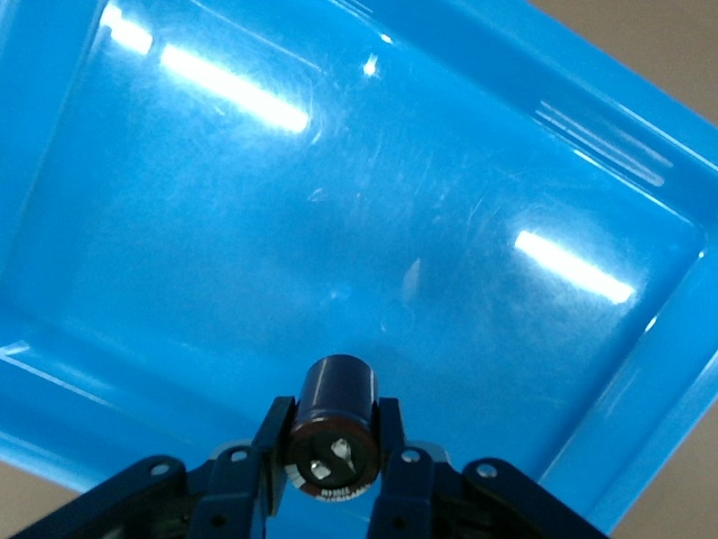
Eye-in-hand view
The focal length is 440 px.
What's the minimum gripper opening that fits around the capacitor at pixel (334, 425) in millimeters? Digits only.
26

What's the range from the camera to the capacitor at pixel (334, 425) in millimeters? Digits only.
128

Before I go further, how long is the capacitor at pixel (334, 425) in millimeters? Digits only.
47

